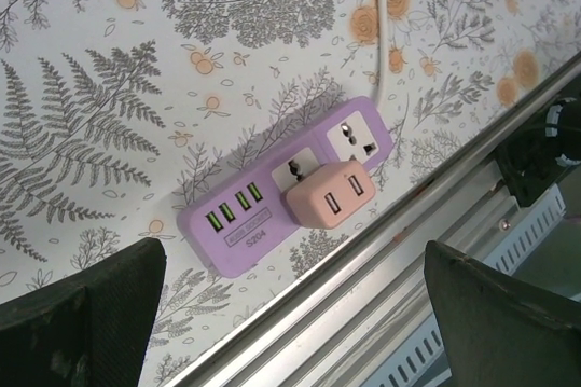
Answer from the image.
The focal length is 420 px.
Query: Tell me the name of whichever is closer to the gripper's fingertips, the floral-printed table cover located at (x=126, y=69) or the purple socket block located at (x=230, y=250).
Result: The purple socket block.
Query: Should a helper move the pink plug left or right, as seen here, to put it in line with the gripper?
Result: Left.
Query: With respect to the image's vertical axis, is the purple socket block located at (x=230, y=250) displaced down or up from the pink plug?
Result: Down.
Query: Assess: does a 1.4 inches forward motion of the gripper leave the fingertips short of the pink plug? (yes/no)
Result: Yes.
